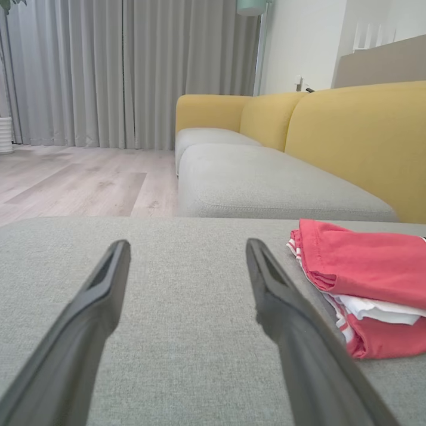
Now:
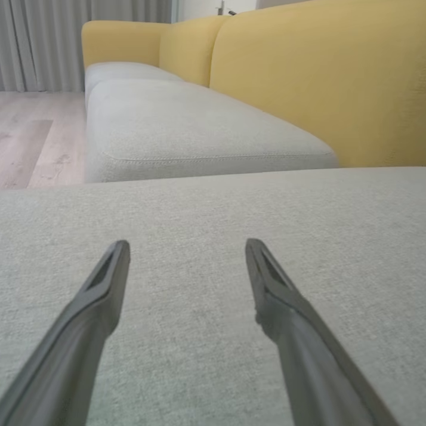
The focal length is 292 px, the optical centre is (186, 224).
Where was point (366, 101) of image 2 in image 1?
[423, 169]
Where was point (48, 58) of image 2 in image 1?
[146, 123]
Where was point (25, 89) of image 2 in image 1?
[125, 147]
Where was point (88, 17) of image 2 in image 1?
[183, 90]
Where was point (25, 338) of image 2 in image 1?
[184, 274]
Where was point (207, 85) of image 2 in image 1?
[283, 149]
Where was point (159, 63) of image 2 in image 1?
[240, 129]
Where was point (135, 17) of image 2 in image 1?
[221, 90]
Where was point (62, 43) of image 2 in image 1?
[159, 111]
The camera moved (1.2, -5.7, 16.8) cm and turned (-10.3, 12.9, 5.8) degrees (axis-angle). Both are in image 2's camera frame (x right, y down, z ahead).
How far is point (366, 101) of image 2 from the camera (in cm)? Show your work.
In image 1: (423, 169)
Lens distortion: too large to triangulate
Depth by eye ~ 64.3 cm
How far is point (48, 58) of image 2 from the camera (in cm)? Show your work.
In image 1: (146, 123)
Lens distortion: small
With the camera's turn undone = (146, 123) rotated by (10.3, -12.9, -5.8) degrees = (54, 59)
Shift in x = 54 - 48 = 6 px, too small to triangulate
Depth by eye ~ 299.3 cm
